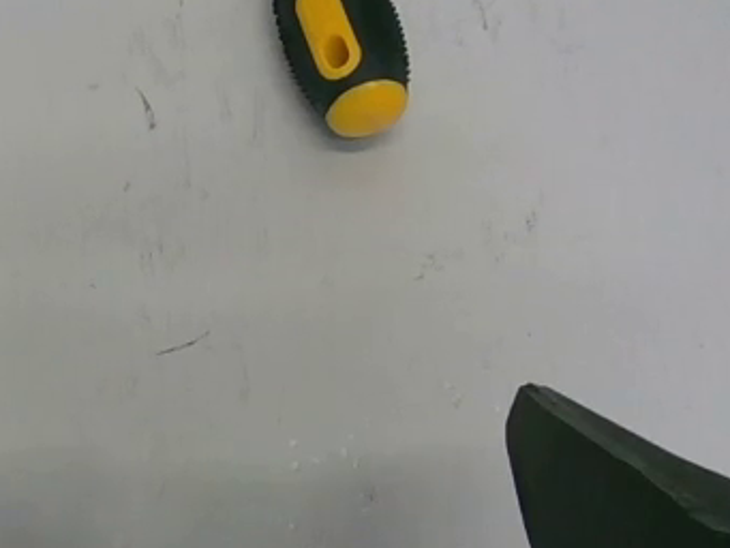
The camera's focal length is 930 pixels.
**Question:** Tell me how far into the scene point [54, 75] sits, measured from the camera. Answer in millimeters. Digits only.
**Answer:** 245

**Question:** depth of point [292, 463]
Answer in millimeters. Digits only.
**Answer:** 212

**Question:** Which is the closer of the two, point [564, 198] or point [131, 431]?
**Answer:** point [131, 431]

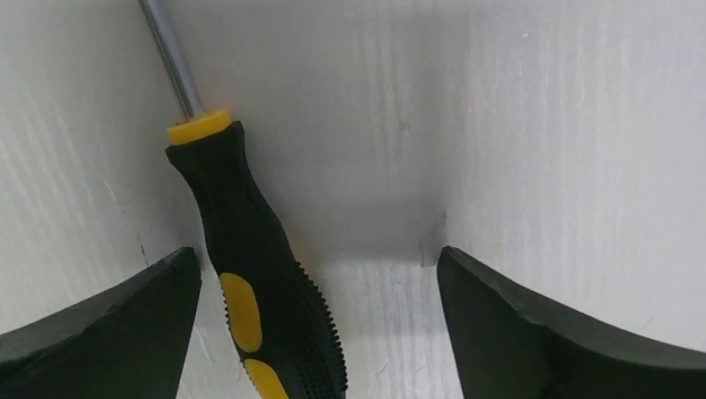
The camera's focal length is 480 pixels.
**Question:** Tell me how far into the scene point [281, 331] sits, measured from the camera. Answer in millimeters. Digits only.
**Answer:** 131

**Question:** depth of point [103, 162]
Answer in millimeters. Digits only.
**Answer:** 135

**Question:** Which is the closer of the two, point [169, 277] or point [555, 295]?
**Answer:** point [169, 277]

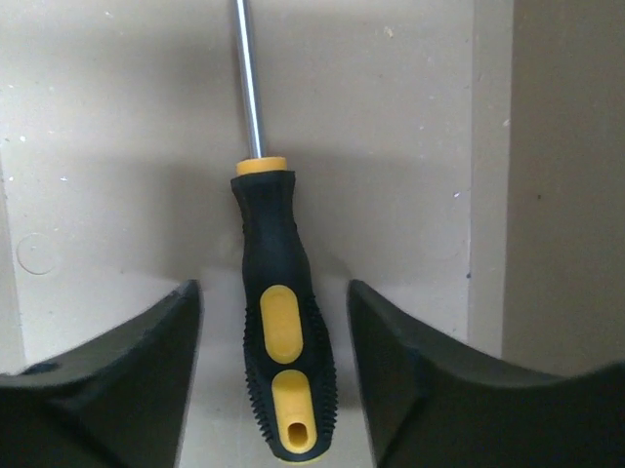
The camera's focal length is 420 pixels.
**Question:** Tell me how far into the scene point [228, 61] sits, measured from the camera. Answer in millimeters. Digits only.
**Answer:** 142

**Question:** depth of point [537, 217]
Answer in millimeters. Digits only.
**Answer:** 133

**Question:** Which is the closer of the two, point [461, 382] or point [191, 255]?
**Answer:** point [461, 382]

